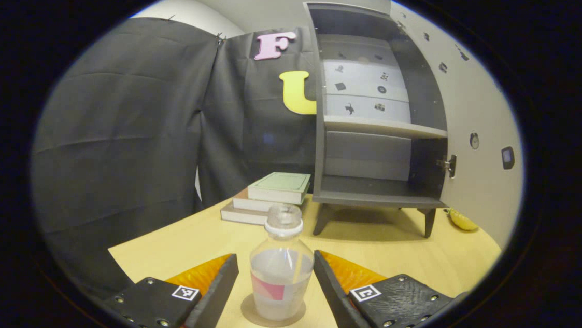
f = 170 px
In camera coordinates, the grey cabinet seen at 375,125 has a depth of 14.8 inches.
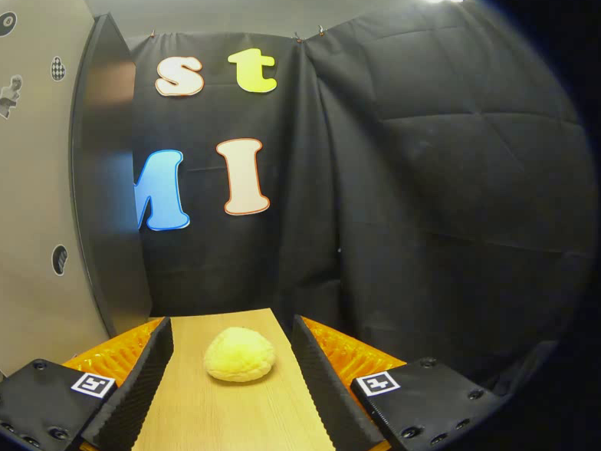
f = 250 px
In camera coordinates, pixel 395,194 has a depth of 28.1 inches.
